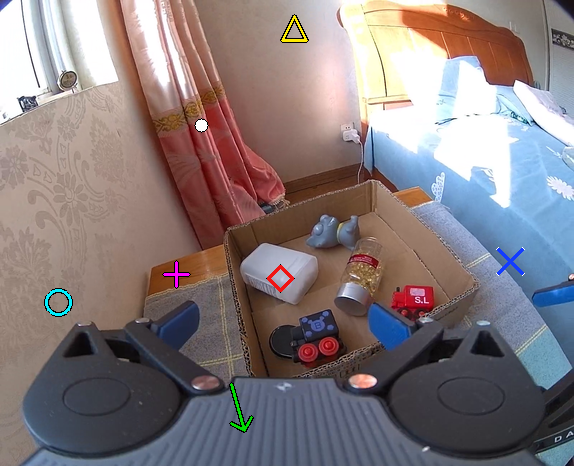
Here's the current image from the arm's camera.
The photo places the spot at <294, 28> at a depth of 100.0 centimetres.
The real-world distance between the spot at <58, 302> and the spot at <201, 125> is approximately 64.6 centimetres.
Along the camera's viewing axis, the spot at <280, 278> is 31.3 centimetres out.
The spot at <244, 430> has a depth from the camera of 4.4 centimetres.
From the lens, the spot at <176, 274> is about 44.2 centimetres away.
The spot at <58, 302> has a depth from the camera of 20.9 centimetres.
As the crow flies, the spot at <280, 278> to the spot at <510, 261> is 70.4 centimetres.
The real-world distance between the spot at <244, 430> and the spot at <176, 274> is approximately 43.7 centimetres.
